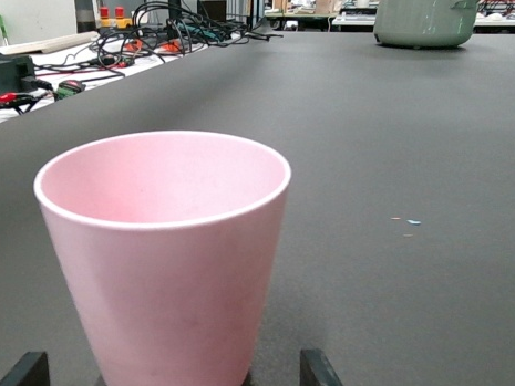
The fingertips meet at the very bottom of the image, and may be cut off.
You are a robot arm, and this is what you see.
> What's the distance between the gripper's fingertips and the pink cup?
It measures 7.8 centimetres.
